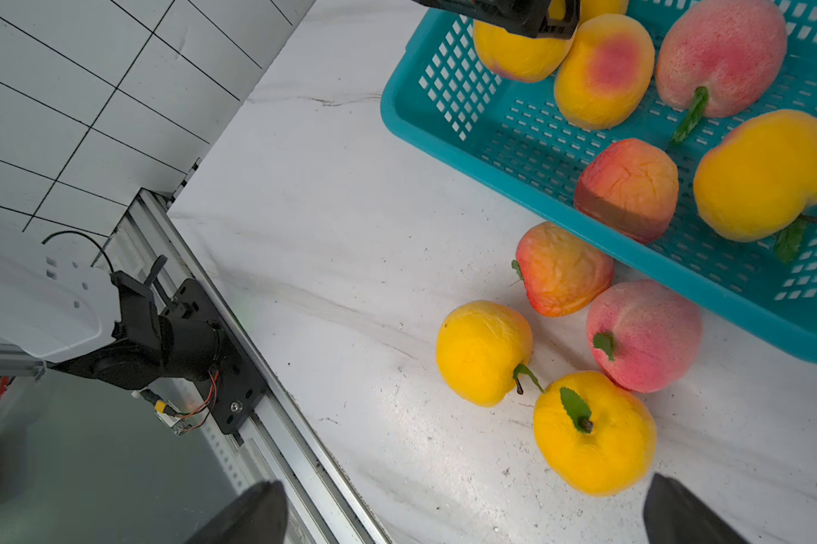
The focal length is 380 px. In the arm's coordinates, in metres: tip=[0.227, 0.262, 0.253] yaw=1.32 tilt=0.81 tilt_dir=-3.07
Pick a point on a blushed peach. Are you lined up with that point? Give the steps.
Blushed peach: at (568, 272)
Spot straight below the gripper: (547, 446)
Error right in the image ~ 0.022 m
Error up in the image ~ 0.113 m
Image right, in the arm's axes = (cos(yaw), sin(yaw)) = (cos(1.32), sin(1.32)) = (0.248, 0.969)
Image up, in the arm's axes = (-sin(yaw), cos(yaw)) = (-0.969, 0.248)
Move = error right * image right + error up * image up = 0.022 * (0.248, 0.969) + 0.113 * (-0.969, 0.248) = (-0.104, 0.049) m
New position = tip + move = (0.227, 0.262) + (-0.104, 0.049) = (0.123, 0.311) m
Distance to move = sqrt((-0.104)**2 + 0.049**2) = 0.115 m
Lined up (within 0.02 m)? 0.115 >= 0.02, so no
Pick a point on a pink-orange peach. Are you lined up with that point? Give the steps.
Pink-orange peach: at (643, 326)
Spot straight below the gripper: (547, 446)
Error right in the image ~ 0.066 m
Error up in the image ~ 0.070 m
Image right, in the arm's axes = (cos(yaw), sin(yaw)) = (cos(1.32), sin(1.32)) = (0.248, 0.969)
Image up, in the arm's axes = (-sin(yaw), cos(yaw)) = (-0.969, 0.248)
Move = error right * image right + error up * image up = 0.066 * (0.248, 0.969) + 0.070 * (-0.969, 0.248) = (-0.051, 0.081) m
New position = tip + move = (0.227, 0.262) + (-0.051, 0.081) = (0.176, 0.343) m
Distance to move = sqrt((-0.051)**2 + 0.081**2) = 0.096 m
Lined up (within 0.02 m)? 0.096 >= 0.02, so no
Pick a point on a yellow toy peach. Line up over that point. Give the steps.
Yellow toy peach: at (605, 75)
Spot straight below the gripper: (547, 446)
Error right in the image ~ 0.060 m
Error up in the image ~ 0.252 m
Image right, in the arm's axes = (cos(yaw), sin(yaw)) = (cos(1.32), sin(1.32)) = (0.248, 0.969)
Image up, in the arm's axes = (-sin(yaw), cos(yaw)) = (-0.969, 0.248)
Move = error right * image right + error up * image up = 0.060 * (0.248, 0.969) + 0.252 * (-0.969, 0.248) = (-0.229, 0.121) m
New position = tip + move = (0.227, 0.262) + (-0.229, 0.121) = (-0.002, 0.383) m
Distance to move = sqrt((-0.229)**2 + 0.121**2) = 0.259 m
Already lined up (within 0.02 m)? 0.259 >= 0.02, so no
